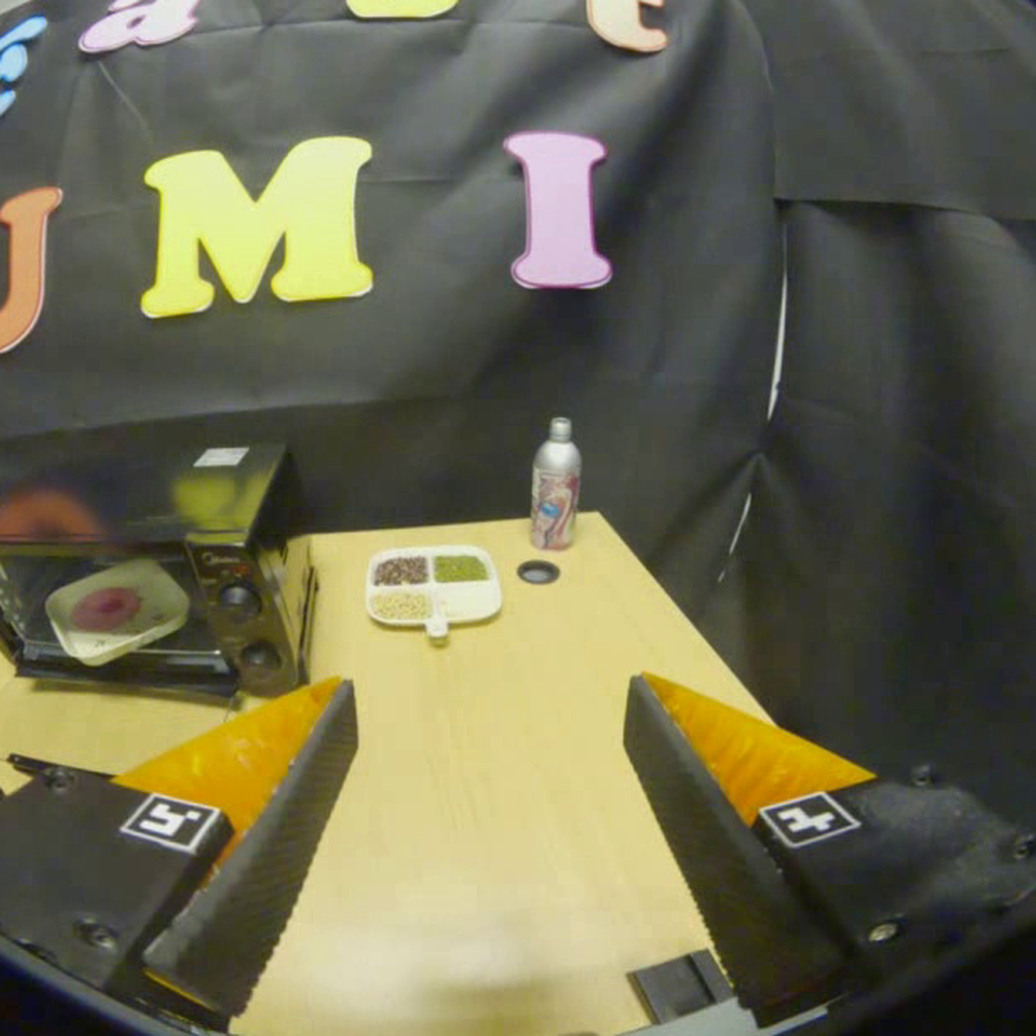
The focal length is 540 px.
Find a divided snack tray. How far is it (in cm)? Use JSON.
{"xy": [413, 598], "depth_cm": 59.4}
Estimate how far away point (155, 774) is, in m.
0.079
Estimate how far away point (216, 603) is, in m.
0.380
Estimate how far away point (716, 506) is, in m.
0.919
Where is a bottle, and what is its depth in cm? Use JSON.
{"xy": [555, 477], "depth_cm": 67.7}
